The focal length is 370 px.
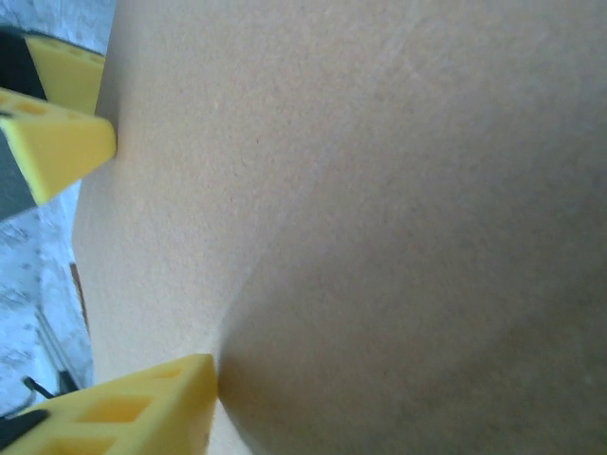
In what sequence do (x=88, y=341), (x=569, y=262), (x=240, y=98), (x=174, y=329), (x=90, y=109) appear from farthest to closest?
1. (x=88, y=341)
2. (x=90, y=109)
3. (x=174, y=329)
4. (x=240, y=98)
5. (x=569, y=262)

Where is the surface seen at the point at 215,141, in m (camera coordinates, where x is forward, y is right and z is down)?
(0.101, -0.024, -0.024)

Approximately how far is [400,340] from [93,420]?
0.057 metres

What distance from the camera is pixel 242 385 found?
97 mm

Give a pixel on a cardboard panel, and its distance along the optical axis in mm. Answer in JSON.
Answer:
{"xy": [380, 237], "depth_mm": 63}

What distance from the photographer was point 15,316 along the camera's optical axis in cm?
65.8

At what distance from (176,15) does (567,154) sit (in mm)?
116

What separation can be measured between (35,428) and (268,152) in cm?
6.6

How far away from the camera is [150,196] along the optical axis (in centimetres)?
13.9

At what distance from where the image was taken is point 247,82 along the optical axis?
0.088 metres

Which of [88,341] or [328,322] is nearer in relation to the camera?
[328,322]

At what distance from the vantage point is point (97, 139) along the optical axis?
0.155 meters

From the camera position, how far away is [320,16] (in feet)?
0.228

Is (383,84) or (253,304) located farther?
(253,304)

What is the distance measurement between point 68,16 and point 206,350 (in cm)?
46.9

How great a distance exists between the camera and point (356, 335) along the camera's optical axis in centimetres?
6.9

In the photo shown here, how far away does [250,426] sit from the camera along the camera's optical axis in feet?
0.315

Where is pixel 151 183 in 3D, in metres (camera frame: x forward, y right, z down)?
(0.138, -0.057, -0.017)
